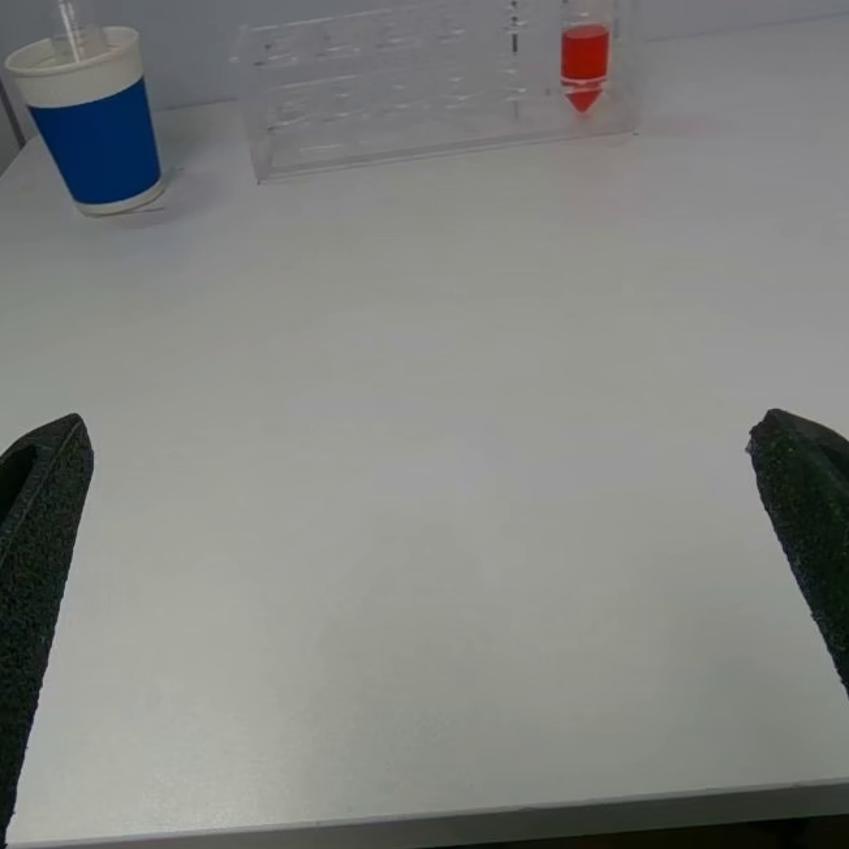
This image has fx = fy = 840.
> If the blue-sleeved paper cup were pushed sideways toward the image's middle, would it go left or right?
Right.
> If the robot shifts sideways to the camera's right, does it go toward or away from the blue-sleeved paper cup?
Away from.
